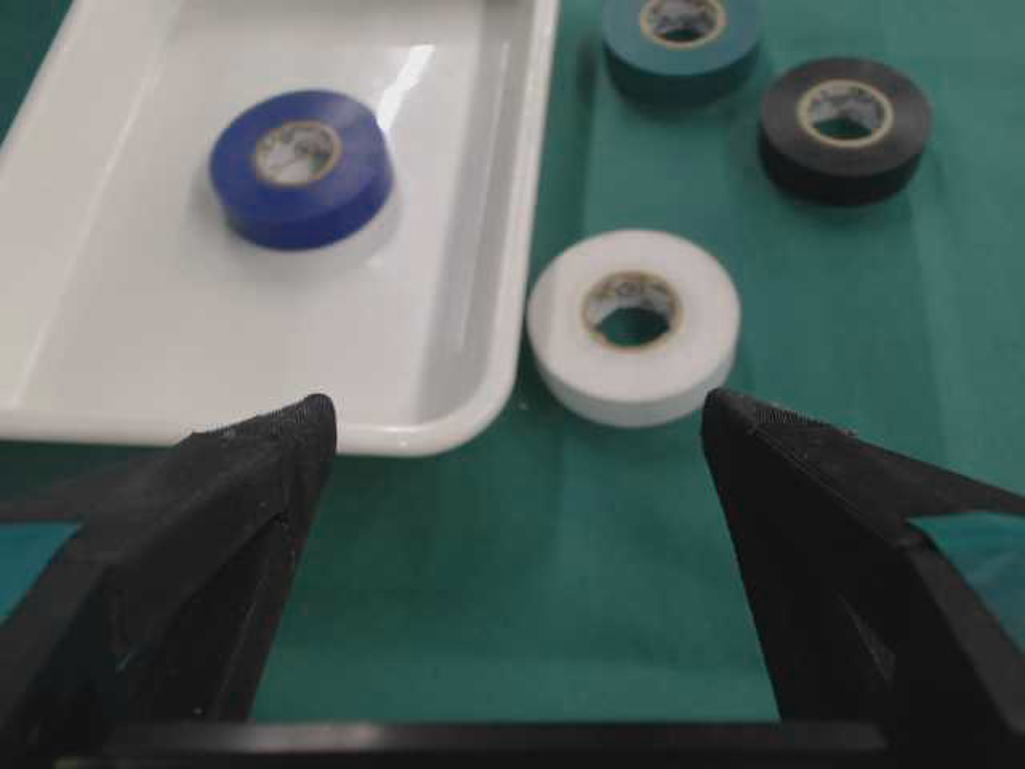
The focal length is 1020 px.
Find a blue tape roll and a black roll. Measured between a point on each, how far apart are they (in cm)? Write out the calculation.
Blue tape roll: at (300, 167), depth ≈ 43.3 cm
Black roll: at (844, 120), depth ≈ 42.5 cm
Difference in the image plane ≈ 22.9 cm
Depth difference = 43.3 - 42.5 = 0.8 cm
Total distance = √(difference in the image plane² + depth difference²) = √(22.9² + 0.8²) = 22.9 cm
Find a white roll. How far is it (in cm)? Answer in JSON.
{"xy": [646, 385], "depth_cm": 35.0}
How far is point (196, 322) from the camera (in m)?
0.409
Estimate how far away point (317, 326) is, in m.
0.401
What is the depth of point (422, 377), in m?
0.384
